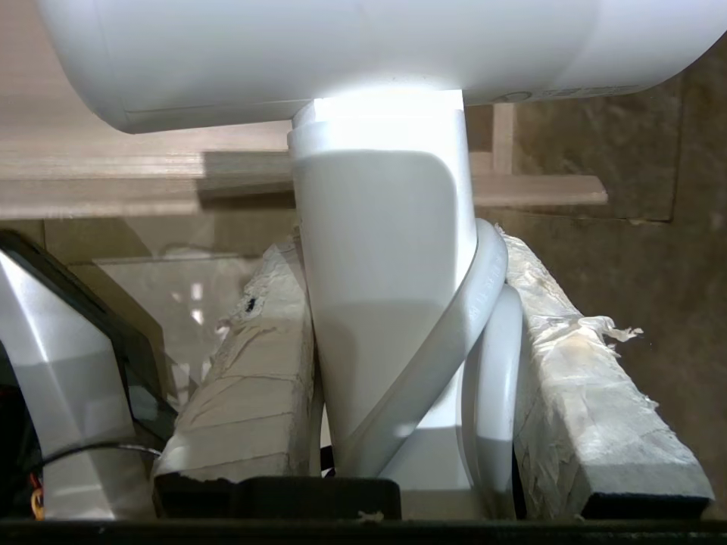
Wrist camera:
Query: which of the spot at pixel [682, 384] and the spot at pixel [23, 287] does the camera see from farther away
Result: spot at pixel [23, 287]
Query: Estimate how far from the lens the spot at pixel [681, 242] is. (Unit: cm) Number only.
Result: 35.8
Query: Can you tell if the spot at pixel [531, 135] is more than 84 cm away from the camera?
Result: no
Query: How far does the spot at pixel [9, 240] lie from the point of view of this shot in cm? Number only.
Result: 44.8
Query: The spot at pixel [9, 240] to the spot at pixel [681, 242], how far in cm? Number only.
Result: 57.0
